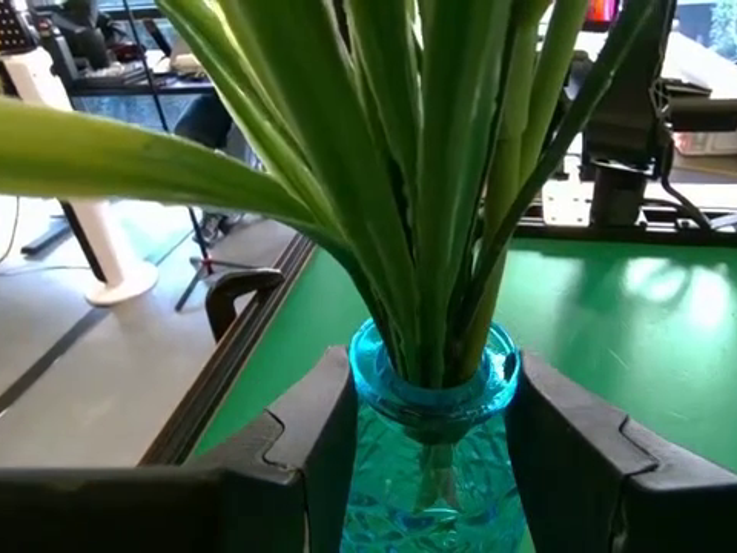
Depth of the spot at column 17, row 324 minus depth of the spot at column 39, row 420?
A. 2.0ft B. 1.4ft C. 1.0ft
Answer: B
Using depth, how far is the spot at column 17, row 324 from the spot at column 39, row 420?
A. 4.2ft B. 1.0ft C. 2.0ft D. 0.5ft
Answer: C
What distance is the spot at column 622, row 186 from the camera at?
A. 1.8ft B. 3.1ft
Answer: A
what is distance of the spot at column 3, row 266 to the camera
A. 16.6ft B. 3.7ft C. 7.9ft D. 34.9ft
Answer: C
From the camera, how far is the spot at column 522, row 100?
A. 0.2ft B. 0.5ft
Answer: A
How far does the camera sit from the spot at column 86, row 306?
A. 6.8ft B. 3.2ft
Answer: A
